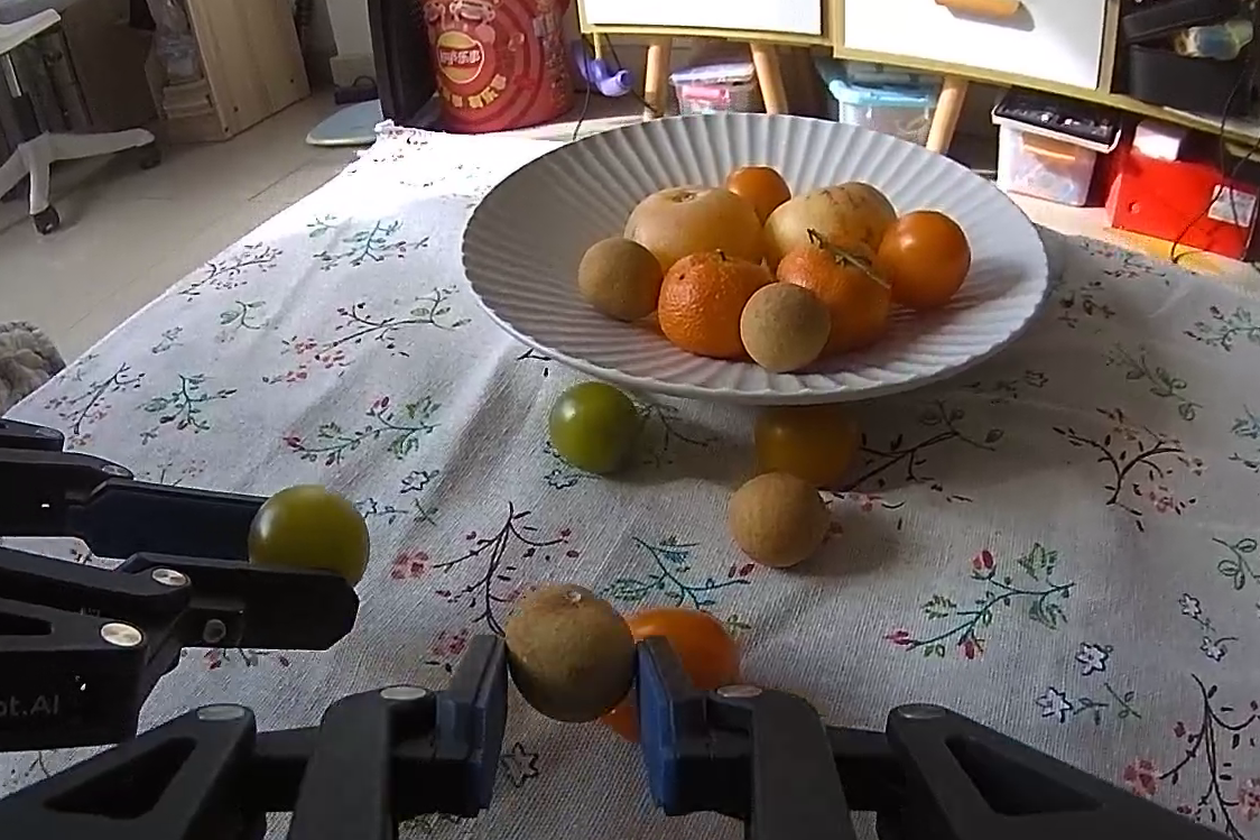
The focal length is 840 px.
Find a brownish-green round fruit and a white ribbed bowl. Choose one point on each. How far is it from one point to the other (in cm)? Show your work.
Brownish-green round fruit: pixel (617, 276), depth: about 25.9 cm
White ribbed bowl: pixel (529, 236), depth: about 29.7 cm
Difference across the image: about 3.8 cm
Depth difference = 29.7 - 25.9 = 3.8 cm
Distance = sqrt(difference across the image^2 + depth difference^2) = sqrt(3.8^2 + 3.8^2) = 5.4 cm
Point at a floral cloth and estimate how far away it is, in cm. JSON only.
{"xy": [1170, 544], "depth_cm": 19.1}
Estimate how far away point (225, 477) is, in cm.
25.3
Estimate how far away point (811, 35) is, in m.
0.98
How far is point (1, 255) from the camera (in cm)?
136.6
